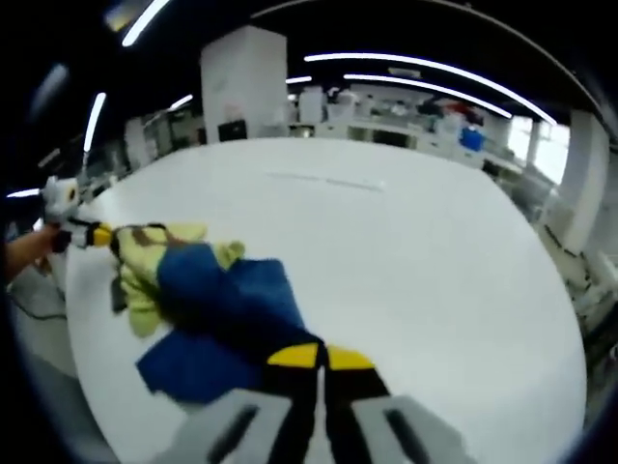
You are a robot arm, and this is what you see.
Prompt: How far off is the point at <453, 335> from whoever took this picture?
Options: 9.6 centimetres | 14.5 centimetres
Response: 14.5 centimetres

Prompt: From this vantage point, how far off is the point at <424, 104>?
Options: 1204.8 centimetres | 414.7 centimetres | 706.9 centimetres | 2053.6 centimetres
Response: 414.7 centimetres

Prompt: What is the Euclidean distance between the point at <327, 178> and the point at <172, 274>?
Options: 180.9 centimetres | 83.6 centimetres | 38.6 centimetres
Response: 38.6 centimetres

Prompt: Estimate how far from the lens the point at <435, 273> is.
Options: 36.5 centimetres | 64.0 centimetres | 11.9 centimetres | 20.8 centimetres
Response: 20.8 centimetres

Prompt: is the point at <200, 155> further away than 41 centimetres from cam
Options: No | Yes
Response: Yes

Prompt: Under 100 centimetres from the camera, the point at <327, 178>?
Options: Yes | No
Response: Yes

